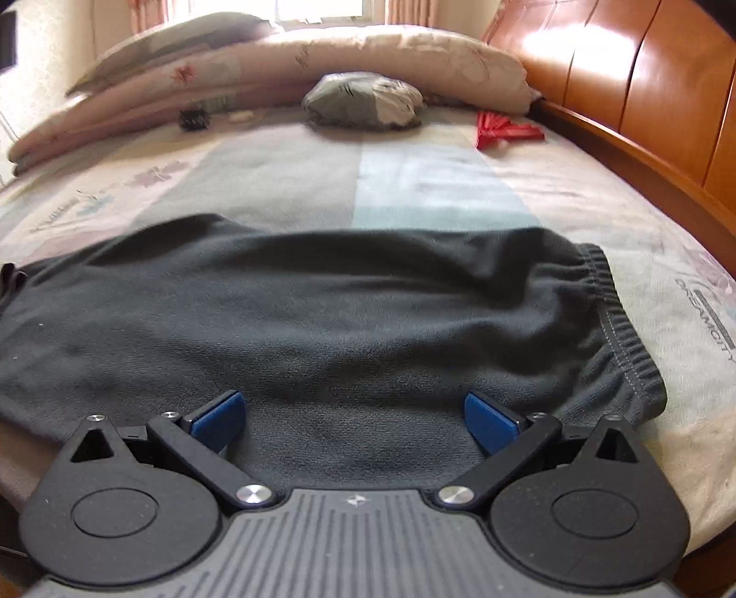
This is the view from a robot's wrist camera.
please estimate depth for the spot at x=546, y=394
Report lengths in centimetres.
13.5 centimetres
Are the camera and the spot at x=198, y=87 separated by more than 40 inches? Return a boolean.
false
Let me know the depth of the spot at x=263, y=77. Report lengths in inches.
26.4 inches
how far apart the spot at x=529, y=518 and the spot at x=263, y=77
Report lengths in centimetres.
92.0 centimetres
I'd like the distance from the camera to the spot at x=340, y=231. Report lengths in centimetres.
22.9 centimetres
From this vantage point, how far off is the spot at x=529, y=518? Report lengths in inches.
1.9 inches
